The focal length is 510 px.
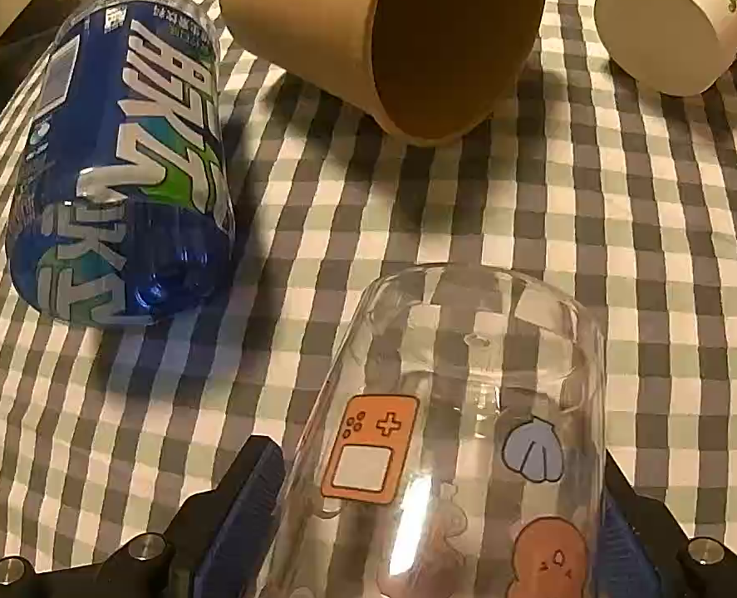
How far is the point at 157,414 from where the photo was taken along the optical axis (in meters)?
0.143

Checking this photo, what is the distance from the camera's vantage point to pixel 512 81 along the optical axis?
0.166m

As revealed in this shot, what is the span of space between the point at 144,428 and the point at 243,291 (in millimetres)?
52

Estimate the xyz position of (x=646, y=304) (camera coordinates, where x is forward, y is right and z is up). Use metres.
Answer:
(0.129, 0.078, -0.001)

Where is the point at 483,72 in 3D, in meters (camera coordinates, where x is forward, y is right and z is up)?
(0.167, 0.039, 0.081)

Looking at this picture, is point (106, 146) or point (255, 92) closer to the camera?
point (106, 146)

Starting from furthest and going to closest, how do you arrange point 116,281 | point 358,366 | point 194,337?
point 194,337, point 116,281, point 358,366

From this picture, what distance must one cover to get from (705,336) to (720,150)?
0.076 m

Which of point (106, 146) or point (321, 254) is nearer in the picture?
point (106, 146)

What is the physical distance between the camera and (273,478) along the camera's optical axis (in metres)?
0.103

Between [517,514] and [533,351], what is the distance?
3.1cm

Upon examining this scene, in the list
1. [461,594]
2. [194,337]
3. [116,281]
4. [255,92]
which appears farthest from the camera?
[255,92]

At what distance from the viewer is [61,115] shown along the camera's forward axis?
0.377 ft

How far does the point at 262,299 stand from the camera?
0.152 m

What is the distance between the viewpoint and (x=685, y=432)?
4.41 inches

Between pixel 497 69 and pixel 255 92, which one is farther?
pixel 255 92

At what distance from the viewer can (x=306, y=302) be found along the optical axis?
0.489 ft

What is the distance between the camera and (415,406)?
81 mm

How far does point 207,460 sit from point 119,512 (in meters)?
0.036

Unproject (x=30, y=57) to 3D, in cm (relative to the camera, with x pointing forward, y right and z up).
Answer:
(117.2, -104.3, 72.2)

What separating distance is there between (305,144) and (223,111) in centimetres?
4.7

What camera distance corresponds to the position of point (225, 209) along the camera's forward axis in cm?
12.7
